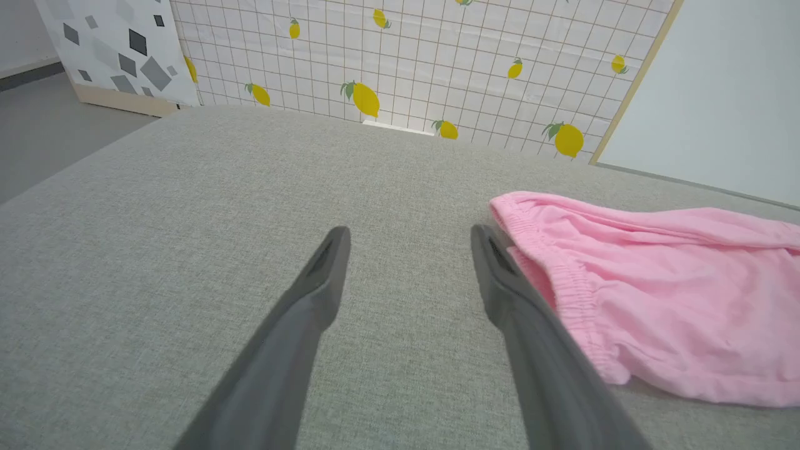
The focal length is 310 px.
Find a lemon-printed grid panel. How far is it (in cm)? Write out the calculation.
Location: (406, 62)
Endpoints: (199, 80), (634, 80)
Size in pixels = 634 - 199 = 435 px
Real size ≈ 111.5 cm
Distance = focal length * real size / size in pixels = 310 * 111.5 / 435 = 79.5 cm
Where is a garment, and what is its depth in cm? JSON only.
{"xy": [675, 300], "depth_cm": 19.9}
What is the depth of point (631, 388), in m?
0.165
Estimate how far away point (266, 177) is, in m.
0.273
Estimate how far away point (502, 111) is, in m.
0.769
